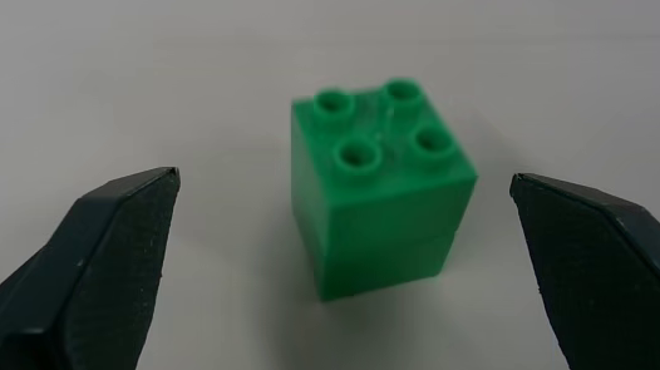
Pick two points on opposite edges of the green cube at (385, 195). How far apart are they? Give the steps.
Physical size ≈ 5.1 cm
Edges: (360, 91), (406, 281)
Apparent size = sqrt((406 - 360)^2 + (281 - 91)^2) = 195 px
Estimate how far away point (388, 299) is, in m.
0.13
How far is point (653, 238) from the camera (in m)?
0.07
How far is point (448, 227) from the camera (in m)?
0.12
